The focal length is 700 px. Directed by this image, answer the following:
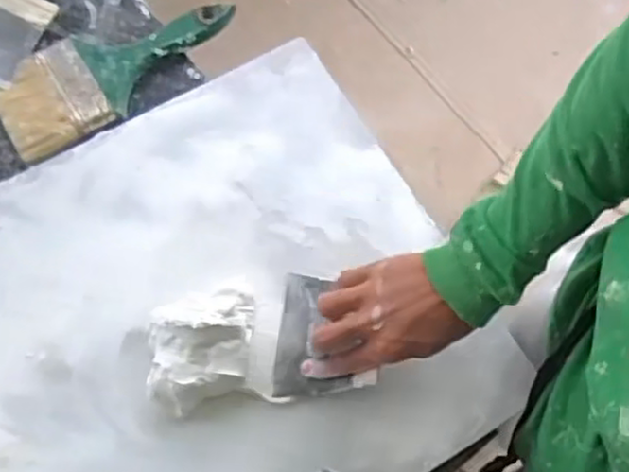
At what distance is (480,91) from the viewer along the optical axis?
1.635 metres

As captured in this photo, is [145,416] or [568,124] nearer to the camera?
[568,124]

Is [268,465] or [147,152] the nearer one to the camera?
[268,465]

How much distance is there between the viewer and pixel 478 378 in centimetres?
57.6

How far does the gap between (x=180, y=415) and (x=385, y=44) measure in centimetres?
128.9

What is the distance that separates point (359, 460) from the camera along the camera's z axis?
1.790ft

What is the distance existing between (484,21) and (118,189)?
128.8cm

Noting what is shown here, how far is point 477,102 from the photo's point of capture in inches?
63.98

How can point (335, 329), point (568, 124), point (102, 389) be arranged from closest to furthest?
point (568, 124) → point (335, 329) → point (102, 389)

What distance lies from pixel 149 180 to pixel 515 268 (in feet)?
1.117

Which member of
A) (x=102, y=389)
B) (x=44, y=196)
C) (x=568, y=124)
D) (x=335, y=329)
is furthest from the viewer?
(x=44, y=196)

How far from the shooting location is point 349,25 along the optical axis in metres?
1.686

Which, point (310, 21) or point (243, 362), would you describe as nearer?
point (243, 362)

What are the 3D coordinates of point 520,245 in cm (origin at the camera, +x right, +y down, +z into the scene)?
(14.2, 0.8, 47.1)

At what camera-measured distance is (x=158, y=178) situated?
65.0 centimetres

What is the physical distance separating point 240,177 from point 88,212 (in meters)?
0.136

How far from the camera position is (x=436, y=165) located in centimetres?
158.5

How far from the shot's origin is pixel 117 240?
629mm

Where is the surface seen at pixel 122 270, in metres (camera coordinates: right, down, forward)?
(-0.163, 0.034, 0.621)

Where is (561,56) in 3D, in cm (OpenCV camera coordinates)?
(58.2, -41.2, 165.1)

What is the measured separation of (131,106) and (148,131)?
0.142 feet

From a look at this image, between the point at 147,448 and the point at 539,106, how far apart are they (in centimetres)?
131.6

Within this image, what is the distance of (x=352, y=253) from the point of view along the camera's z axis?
0.617 meters
